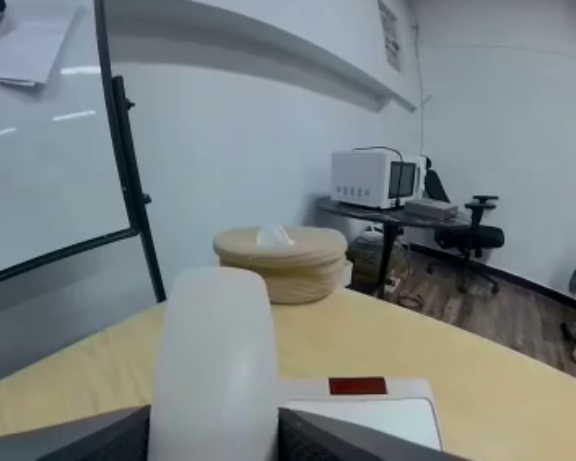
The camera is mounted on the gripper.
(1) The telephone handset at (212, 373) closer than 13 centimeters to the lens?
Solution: Yes
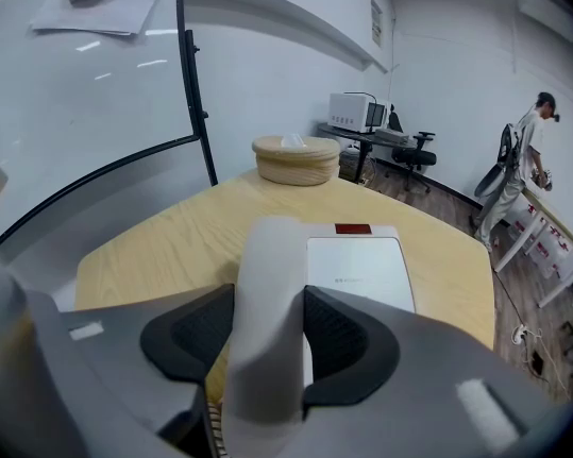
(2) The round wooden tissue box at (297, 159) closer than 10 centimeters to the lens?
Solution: No
